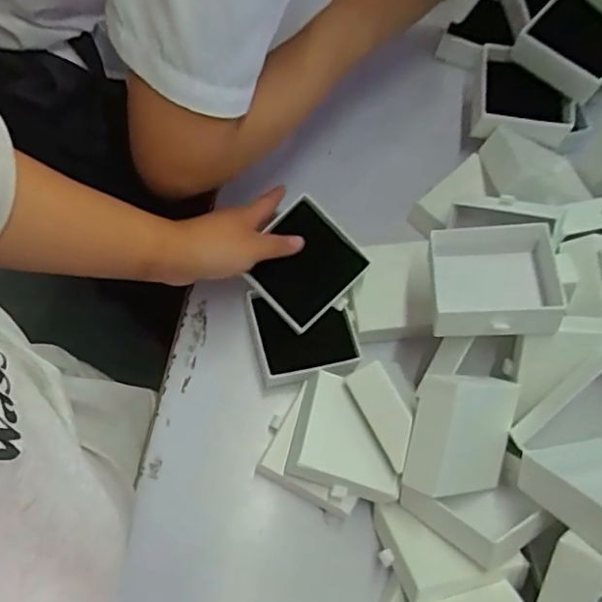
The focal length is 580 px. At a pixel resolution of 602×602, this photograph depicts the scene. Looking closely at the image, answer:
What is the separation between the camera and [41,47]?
0.517 meters

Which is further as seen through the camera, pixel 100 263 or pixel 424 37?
pixel 424 37

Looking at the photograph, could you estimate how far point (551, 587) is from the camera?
15.53 inches

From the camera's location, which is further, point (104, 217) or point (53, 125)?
point (53, 125)

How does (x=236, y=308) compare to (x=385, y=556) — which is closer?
(x=385, y=556)

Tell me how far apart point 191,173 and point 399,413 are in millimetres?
245

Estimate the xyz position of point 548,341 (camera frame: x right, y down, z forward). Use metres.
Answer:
(0.189, 0.035, 0.479)

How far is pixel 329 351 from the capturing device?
54.4 cm

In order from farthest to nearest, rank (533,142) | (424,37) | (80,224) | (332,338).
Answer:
(424,37)
(533,142)
(332,338)
(80,224)

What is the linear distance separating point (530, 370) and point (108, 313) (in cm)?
94.0

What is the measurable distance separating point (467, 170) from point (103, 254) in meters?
0.400

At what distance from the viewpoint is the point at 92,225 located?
1.405 ft

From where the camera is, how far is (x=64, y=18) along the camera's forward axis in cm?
51.3

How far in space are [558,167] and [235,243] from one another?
1.303 feet

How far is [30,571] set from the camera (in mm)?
219

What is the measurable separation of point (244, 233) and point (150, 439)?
0.680ft

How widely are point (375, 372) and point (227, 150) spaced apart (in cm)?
20.9

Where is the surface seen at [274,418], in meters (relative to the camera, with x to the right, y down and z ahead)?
(-0.025, 0.108, 0.520)

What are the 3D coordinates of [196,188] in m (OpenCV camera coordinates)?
(-0.086, -0.088, 0.477)

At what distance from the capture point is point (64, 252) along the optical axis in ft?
1.403

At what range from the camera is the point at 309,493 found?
509 millimetres

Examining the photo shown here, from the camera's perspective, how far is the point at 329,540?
0.493m

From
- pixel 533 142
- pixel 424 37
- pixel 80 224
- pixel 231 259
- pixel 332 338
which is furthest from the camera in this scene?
pixel 424 37
